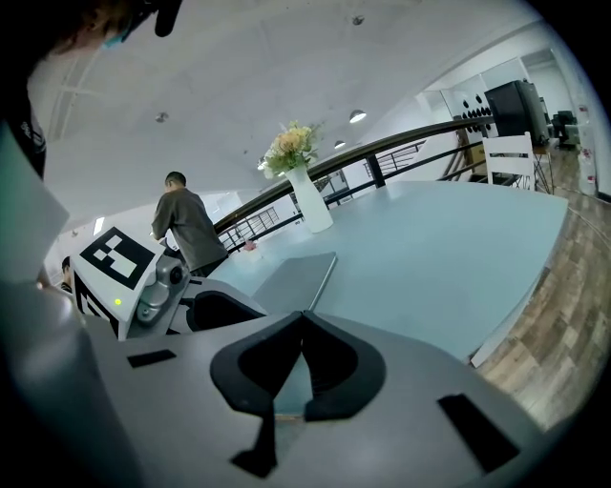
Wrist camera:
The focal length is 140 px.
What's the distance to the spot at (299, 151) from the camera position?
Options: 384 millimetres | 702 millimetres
384 millimetres
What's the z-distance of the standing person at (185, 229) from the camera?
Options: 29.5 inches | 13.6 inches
29.5 inches
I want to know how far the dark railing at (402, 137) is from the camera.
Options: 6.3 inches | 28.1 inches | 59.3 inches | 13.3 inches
28.1 inches
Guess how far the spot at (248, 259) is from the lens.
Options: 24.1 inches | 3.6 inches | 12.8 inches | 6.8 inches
24.1 inches
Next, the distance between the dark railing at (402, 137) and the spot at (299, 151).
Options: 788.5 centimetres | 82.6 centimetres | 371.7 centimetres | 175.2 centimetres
82.6 centimetres
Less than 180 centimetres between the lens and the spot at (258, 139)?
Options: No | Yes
No
